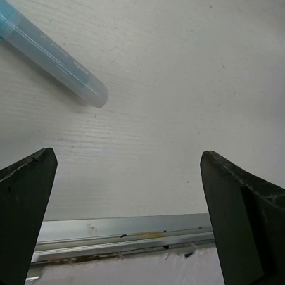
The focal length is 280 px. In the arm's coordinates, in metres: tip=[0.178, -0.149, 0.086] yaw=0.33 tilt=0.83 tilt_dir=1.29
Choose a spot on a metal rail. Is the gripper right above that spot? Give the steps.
Metal rail: at (128, 237)
Where the gripper would land: (80, 128)
Gap right in the image: about 0.045 m
Gap up in the image: about -0.119 m
Image right, in the arm's axes = (cos(yaw), sin(yaw)) = (cos(0.33), sin(0.33)) = (0.946, 0.324)
Image up, in the arm's axes = (-sin(yaw), cos(yaw)) = (-0.324, 0.946)
Move = gap right * image right + gap up * image up = 0.045 * (0.946, 0.324) + (-0.119) * (-0.324, 0.946) = (0.081, -0.098) m
Target = tip + move = (0.178, -0.149) + (0.081, -0.098) = (0.259, -0.247) m
Distance to move = sqrt(0.081^2 + (-0.098)^2) = 0.127 m
Lined up (within 0.02 m)? 0.127 >= 0.02, so no
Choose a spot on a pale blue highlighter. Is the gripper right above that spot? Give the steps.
Pale blue highlighter: at (15, 26)
Where the gripper would land: (80, 128)
Gap right in the image: about -0.042 m
Gap up in the image: about 0.068 m
Image right, in the arm's axes = (cos(yaw), sin(yaw)) = (cos(0.33), sin(0.33)) = (0.946, 0.324)
Image up, in the arm's axes = (-sin(yaw), cos(yaw)) = (-0.324, 0.946)
Move = gap right * image right + gap up * image up = -0.042 * (0.946, 0.324) + 0.068 * (-0.324, 0.946) = (-0.062, 0.051) m
Target = tip + move = (0.178, -0.149) + (-0.062, 0.051) = (0.116, -0.098) m
Distance to move = sqrt((-0.062)^2 + 0.051^2) = 0.080 m
Lined up (within 0.02 m)? 0.080 >= 0.02, so no
